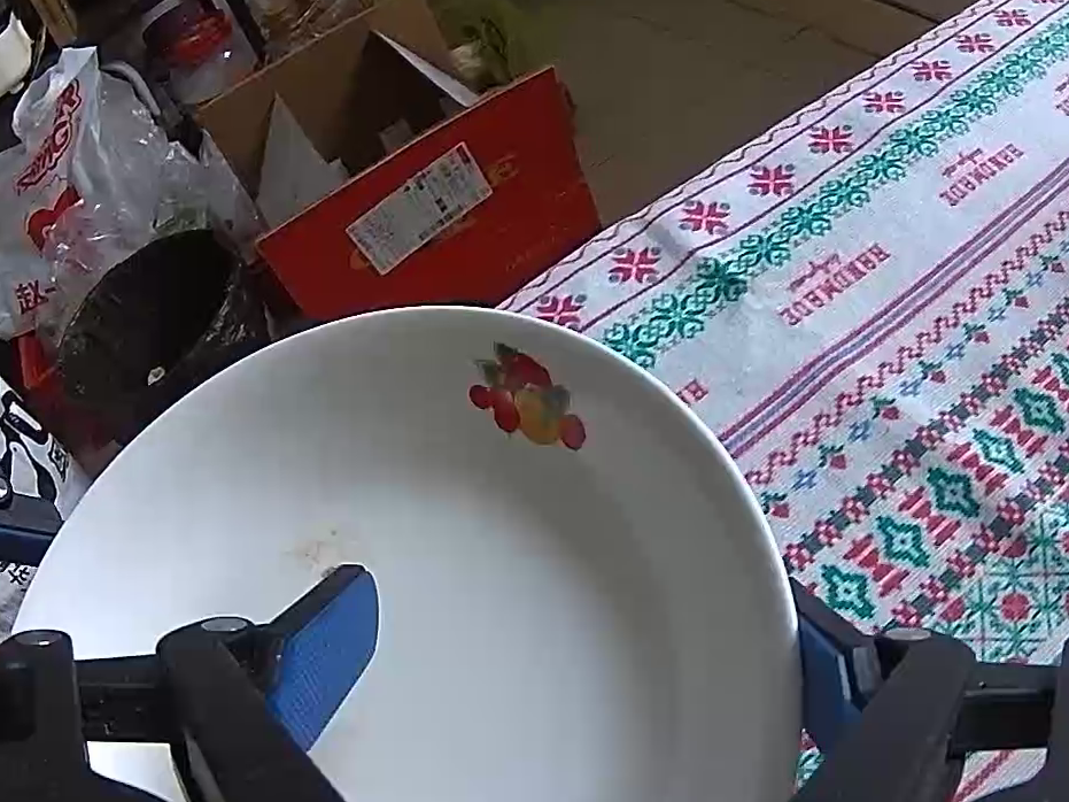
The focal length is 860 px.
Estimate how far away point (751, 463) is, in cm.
21.3
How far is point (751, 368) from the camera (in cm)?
22.9
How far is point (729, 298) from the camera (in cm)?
24.5
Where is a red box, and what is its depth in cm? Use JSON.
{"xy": [343, 86], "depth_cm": 94.3}
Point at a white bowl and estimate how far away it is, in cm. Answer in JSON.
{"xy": [586, 619], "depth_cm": 15.5}
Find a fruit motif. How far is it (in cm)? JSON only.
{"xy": [516, 386], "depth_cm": 16.9}
